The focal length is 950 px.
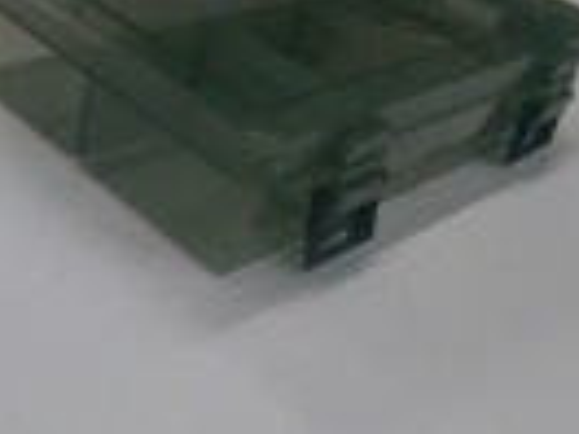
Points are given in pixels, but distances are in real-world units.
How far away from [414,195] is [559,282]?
52mm

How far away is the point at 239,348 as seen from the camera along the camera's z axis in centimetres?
23.7

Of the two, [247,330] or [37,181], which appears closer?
[247,330]

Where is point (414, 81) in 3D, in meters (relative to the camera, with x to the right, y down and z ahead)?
(0.034, -0.039, 0.286)

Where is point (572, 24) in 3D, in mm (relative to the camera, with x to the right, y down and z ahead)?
(98, -68, 362)

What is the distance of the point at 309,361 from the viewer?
24.1 cm

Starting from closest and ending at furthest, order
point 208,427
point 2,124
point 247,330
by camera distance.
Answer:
1. point 208,427
2. point 247,330
3. point 2,124

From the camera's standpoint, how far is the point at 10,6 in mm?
276

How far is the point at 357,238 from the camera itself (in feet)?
0.915

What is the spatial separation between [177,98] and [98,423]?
0.284 feet

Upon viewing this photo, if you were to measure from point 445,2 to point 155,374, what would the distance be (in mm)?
194

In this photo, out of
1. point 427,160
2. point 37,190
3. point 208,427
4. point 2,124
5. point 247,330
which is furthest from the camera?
point 427,160

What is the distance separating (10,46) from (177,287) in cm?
9.8

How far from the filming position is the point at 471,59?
0.312 meters

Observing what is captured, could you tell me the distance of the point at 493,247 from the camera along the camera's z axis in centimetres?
30.8

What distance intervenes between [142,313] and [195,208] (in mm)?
34

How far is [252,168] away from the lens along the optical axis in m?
0.235

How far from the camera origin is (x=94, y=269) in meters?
0.246

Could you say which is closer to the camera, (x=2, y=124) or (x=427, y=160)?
(x=2, y=124)

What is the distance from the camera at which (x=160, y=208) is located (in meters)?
0.265

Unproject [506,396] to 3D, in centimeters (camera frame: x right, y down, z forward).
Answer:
(5.3, 4.5, 25.2)

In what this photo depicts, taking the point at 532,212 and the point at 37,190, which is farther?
the point at 532,212

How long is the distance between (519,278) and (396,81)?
2.76 inches
